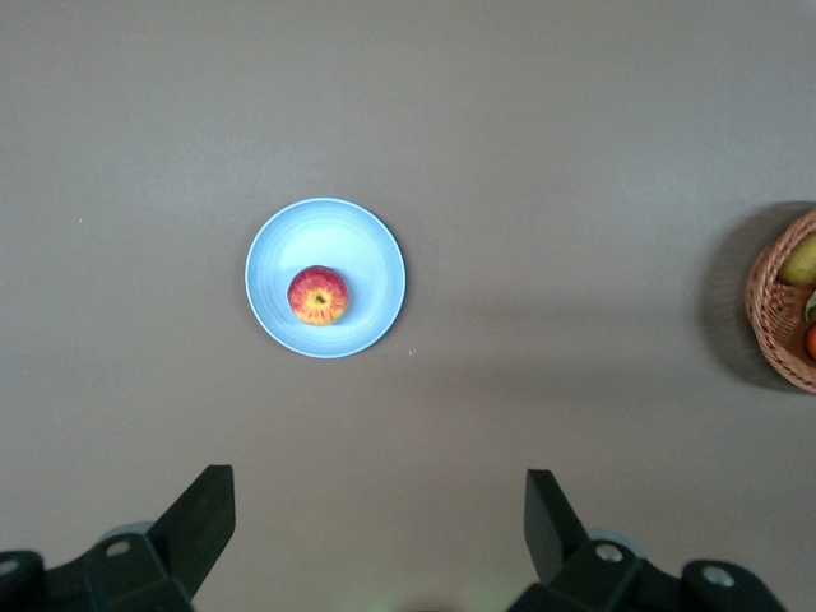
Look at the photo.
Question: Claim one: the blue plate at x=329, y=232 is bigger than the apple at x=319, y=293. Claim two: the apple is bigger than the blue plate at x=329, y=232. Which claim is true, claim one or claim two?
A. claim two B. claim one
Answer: B

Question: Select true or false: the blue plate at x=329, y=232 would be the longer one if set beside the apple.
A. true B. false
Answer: A

